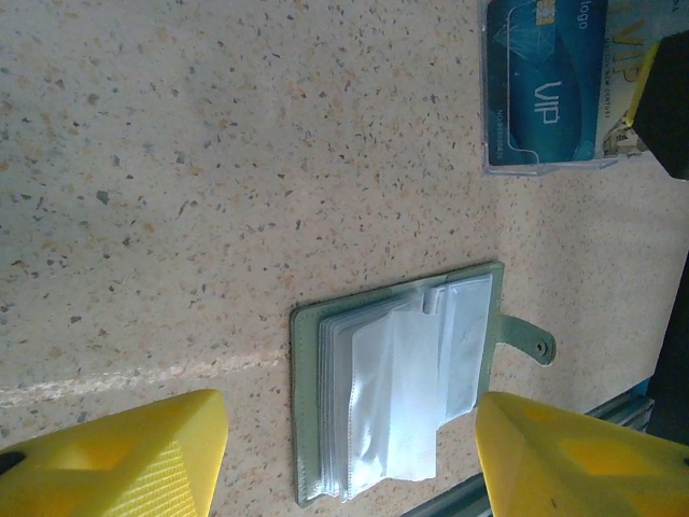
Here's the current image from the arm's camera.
So how far away from us is the spot at (449,427) in this picture? Measure in meters. Format: JSON
Answer:
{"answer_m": 0.287}
How far off is the spot at (36,88) from whoever took this picture? Measure in meters. Format: JSON
Answer:
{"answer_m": 0.115}
Taking the spot at (2,203) as the reference, how far behind it is the spot at (604,178) in depth? Measure in meters. Format: JSON
Answer:
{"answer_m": 0.243}
how far past the spot at (19,140) is the spot at (469,237), depth-wise
Measure in meters. Format: JSON
Answer:
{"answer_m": 0.139}
Find the depth of the spot at (72,38). Measure in meters. Format: JSON
Answer:
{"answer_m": 0.117}
Calculate the distance from the spot at (449,427) to the spot at (604,178). Measure in meters. Format: JSON
Answer:
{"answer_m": 0.250}
